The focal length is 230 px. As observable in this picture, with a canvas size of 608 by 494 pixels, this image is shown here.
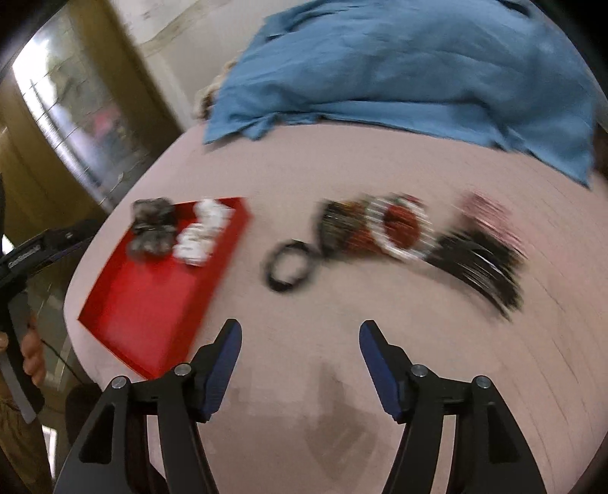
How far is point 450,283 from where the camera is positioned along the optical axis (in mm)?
181

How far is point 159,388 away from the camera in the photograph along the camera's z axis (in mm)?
62

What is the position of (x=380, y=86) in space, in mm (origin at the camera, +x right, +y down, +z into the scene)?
(157, -344, 341)

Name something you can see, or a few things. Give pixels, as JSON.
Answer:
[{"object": "mirrored brown door", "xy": [76, 114]}]

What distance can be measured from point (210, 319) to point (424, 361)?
0.205 meters

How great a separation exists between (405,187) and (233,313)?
0.251 metres

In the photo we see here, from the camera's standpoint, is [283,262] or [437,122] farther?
[437,122]

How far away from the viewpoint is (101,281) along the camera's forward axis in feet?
0.905

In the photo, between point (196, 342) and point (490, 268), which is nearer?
point (490, 268)

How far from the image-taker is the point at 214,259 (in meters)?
0.232

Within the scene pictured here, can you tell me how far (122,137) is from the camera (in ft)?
2.390

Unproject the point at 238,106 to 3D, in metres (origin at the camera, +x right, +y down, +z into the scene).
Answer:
(-0.159, -0.400, 0.489)

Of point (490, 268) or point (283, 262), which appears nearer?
point (490, 268)

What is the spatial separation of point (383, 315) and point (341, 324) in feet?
0.121

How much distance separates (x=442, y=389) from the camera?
0.206ft

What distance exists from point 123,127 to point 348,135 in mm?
1054

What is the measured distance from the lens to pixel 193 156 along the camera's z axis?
1.714 ft

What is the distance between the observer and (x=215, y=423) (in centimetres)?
15.8
